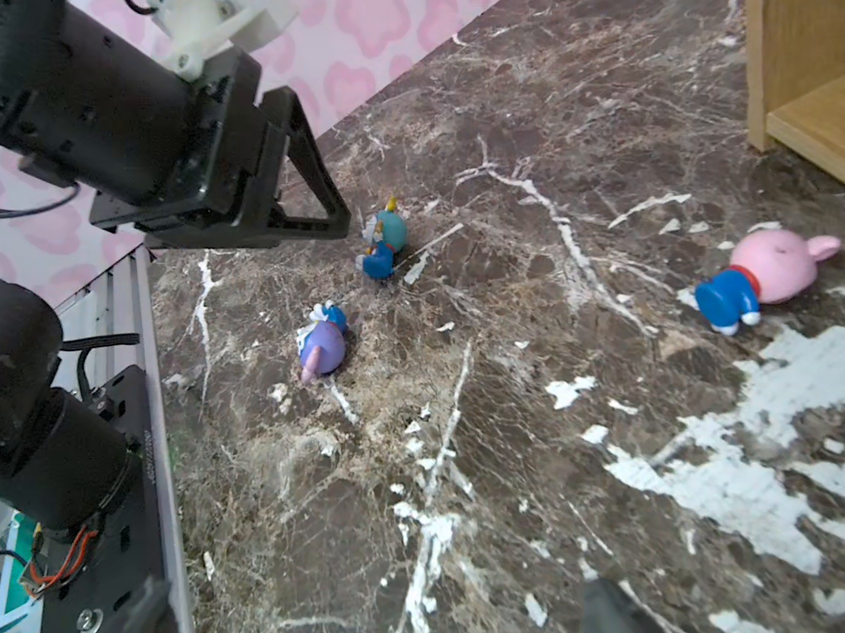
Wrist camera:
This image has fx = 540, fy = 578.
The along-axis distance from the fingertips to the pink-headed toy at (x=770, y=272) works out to 134 millimeters.
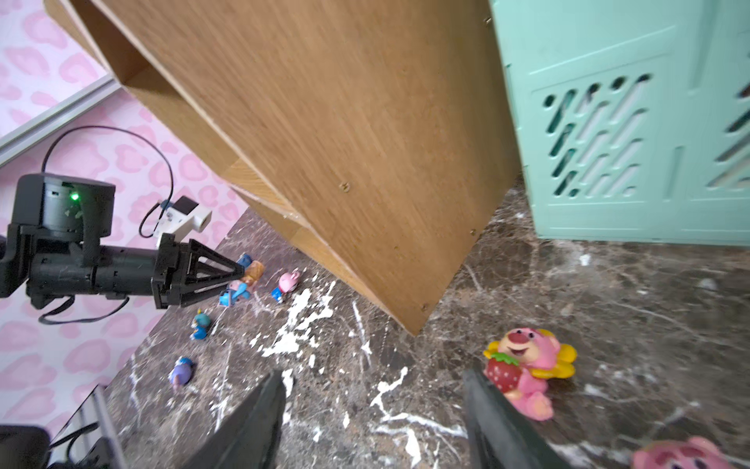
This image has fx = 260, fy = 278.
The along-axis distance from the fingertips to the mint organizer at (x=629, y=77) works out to 102 millimeters.
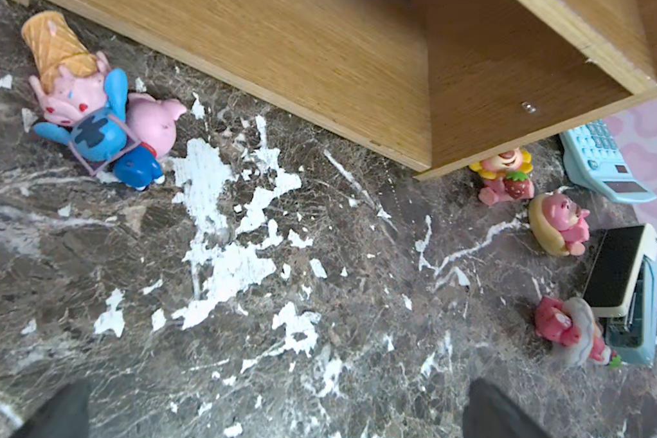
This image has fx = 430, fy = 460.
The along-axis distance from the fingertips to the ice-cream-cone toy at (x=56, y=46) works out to 153 millimeters.
